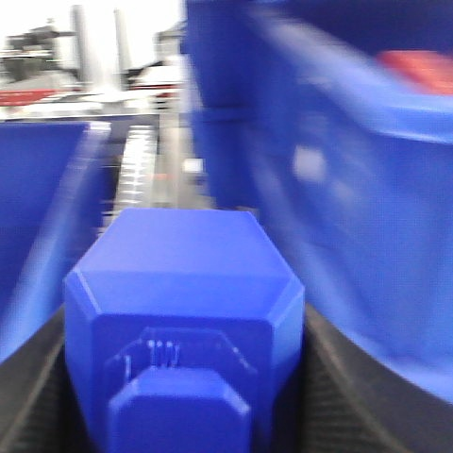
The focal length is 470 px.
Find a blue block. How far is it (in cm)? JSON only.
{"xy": [178, 290], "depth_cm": 8.6}
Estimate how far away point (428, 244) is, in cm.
25.4
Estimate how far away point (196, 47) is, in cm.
69.6
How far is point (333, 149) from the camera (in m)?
0.34
